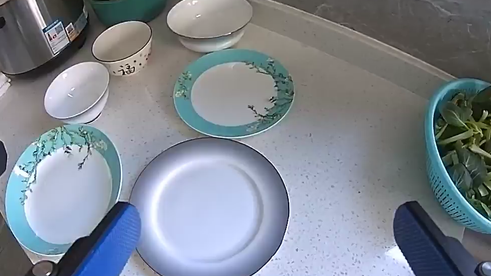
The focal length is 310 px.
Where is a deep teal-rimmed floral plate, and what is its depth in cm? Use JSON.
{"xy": [63, 191], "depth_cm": 33.5}
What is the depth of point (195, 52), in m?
0.503
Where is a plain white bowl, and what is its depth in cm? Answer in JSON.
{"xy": [76, 91], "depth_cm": 44.0}
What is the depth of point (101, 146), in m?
0.365
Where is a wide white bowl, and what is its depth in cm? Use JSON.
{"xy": [210, 19], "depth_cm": 54.7}
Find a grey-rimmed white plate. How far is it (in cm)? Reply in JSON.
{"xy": [210, 211], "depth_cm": 33.1}
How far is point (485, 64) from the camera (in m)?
0.361
